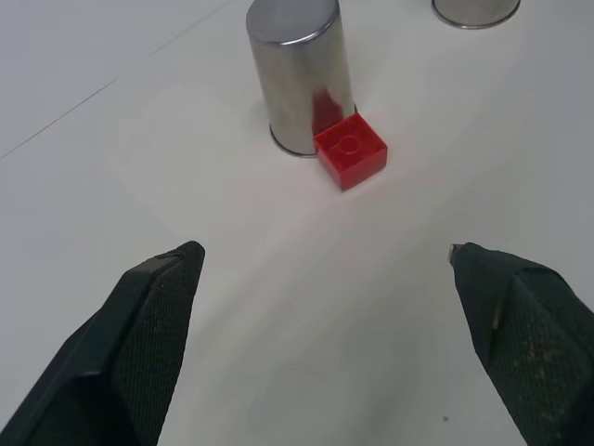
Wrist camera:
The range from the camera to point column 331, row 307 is 192 millimetres.
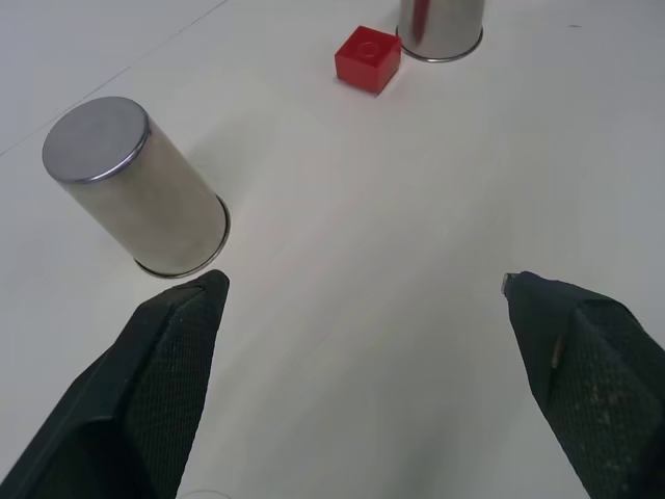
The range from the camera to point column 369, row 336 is 196 millimetres.
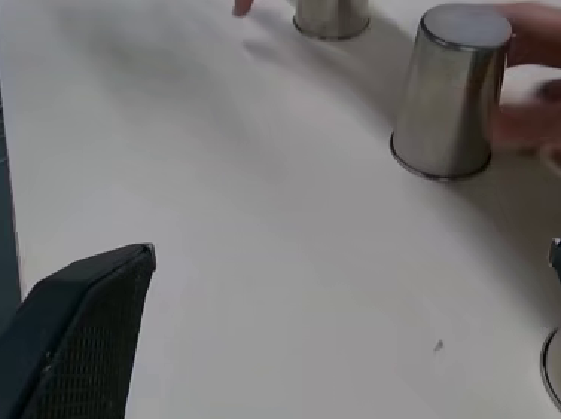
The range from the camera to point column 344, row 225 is 302 millimetres.
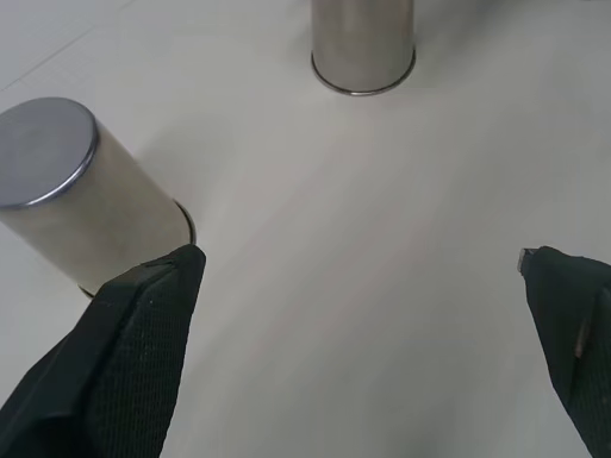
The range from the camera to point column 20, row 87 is 296 millimetres.
